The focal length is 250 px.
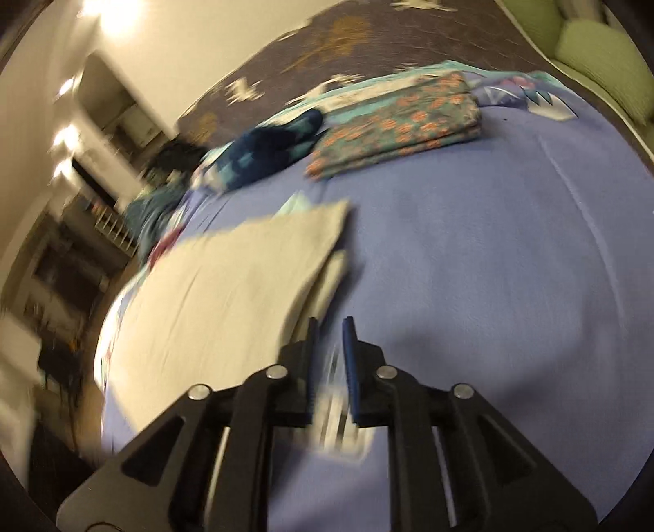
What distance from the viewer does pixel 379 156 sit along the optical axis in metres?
0.250

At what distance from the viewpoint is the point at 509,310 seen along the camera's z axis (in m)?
0.111

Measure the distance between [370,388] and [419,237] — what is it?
0.126m

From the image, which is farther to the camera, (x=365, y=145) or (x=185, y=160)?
(x=185, y=160)

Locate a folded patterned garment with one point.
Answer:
(396, 127)

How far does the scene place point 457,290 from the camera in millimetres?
135

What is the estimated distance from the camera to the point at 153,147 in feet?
9.652

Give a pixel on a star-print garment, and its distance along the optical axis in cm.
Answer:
(265, 151), 37.1 cm

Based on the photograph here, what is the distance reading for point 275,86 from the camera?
940 millimetres

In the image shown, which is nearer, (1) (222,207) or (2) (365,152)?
(2) (365,152)

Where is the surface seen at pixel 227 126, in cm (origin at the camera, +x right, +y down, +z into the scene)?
(-53.2, -70.5, 112.5)

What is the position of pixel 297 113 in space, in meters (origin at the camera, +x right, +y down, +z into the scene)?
(-0.100, -0.488, 0.739)

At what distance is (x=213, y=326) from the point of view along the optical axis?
21.3 cm

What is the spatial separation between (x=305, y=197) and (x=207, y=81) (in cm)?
153.7

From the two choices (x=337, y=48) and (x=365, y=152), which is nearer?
(x=365, y=152)

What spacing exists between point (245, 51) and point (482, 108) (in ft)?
4.427

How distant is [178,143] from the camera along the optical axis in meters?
1.181

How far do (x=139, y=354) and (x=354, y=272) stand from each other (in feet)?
1.066

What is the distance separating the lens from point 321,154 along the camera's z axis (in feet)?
0.942
